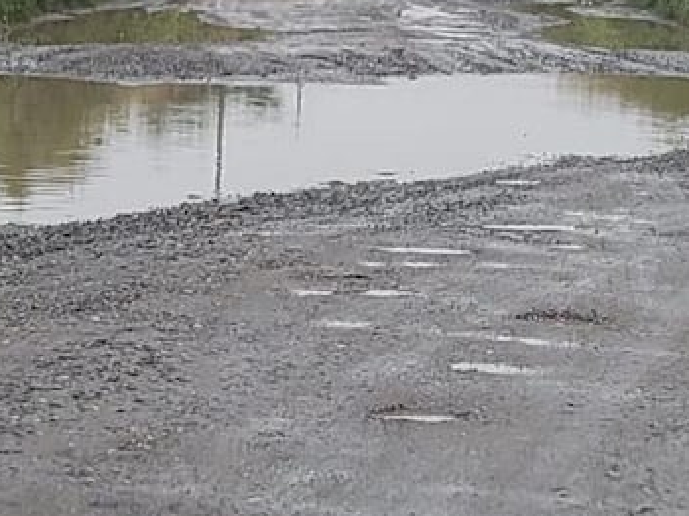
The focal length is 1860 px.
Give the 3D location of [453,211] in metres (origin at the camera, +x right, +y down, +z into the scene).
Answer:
(0.47, -0.20, 7.96)

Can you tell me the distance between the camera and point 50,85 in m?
13.2

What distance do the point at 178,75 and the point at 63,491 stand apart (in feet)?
32.9

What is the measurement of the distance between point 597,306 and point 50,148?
4828 mm

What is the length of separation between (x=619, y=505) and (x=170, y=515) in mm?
988

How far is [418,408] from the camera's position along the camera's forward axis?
4.83m

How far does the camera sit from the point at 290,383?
16.6ft

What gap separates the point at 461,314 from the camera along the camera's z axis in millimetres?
5929

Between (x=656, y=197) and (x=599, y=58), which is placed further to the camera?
(x=599, y=58)

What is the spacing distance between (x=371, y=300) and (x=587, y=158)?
408 centimetres

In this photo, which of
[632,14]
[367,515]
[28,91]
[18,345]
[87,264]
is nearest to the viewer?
[367,515]

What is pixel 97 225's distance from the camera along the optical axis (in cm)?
759

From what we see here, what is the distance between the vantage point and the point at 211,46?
16.4m

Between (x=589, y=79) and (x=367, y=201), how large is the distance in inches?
271

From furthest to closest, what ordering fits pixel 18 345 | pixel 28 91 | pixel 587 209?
pixel 28 91
pixel 587 209
pixel 18 345

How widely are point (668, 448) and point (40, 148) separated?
625cm

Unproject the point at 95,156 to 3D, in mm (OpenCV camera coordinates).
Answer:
(-1332, -542, 9903)

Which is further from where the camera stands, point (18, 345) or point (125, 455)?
point (18, 345)

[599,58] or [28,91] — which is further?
[599,58]

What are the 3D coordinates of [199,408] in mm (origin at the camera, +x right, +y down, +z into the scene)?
(-371, 385, 4767)

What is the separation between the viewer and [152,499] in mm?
4041

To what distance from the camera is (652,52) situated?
57.3ft

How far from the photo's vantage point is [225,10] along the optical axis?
22268 mm
